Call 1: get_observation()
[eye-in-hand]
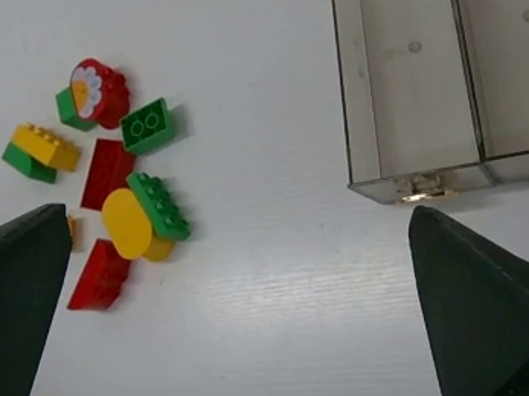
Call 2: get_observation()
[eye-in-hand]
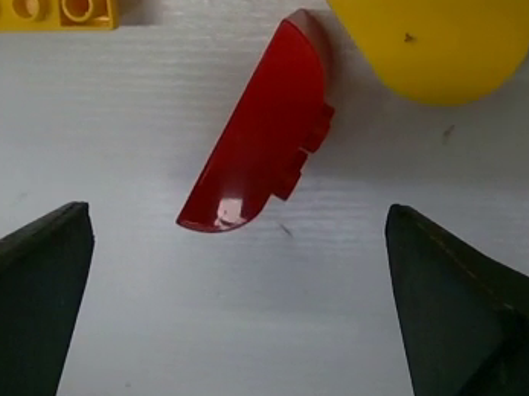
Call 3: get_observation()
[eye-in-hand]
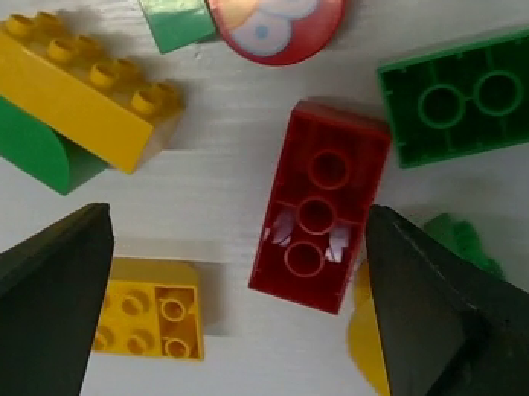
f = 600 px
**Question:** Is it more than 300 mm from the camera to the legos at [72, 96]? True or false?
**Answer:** false

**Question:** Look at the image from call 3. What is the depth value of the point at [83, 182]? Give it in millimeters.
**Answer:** ~203 mm

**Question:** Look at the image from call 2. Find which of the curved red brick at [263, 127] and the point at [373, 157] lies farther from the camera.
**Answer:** the point at [373, 157]

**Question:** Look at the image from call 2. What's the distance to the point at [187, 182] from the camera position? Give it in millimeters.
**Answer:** ~194 mm

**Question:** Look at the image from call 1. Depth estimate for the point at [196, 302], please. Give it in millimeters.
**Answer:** ~476 mm

